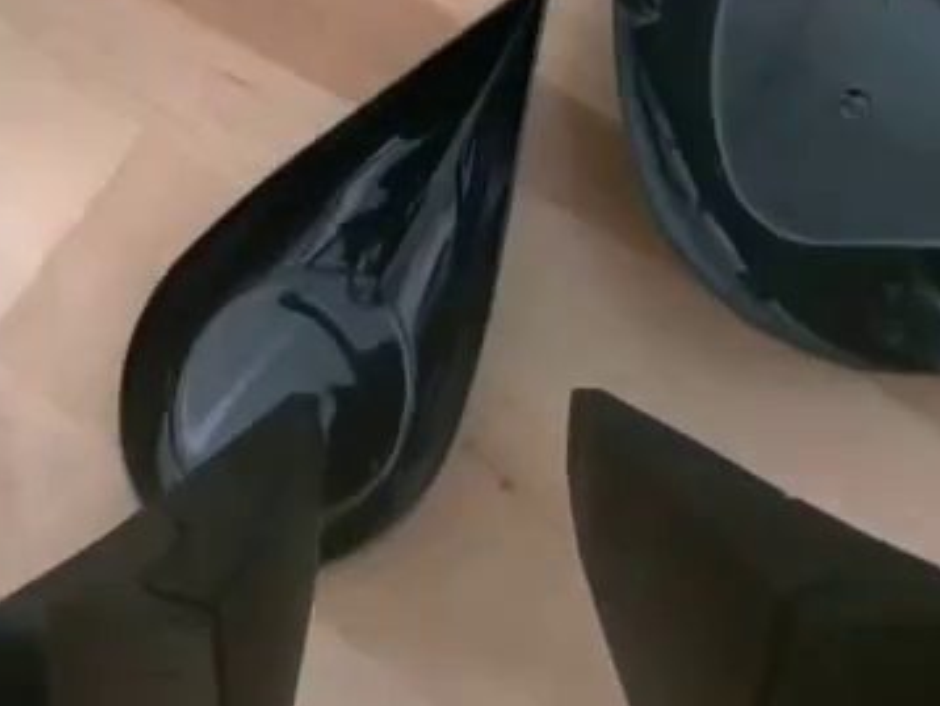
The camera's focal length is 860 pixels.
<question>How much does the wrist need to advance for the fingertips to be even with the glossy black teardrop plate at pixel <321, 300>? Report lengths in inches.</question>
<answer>About 0.8 inches.</answer>
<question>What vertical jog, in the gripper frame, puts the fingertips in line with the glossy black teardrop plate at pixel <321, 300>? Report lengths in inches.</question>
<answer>Up by 0.4 inches.</answer>
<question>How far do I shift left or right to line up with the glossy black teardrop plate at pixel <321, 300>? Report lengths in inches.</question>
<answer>Left by 0.7 inches.</answer>
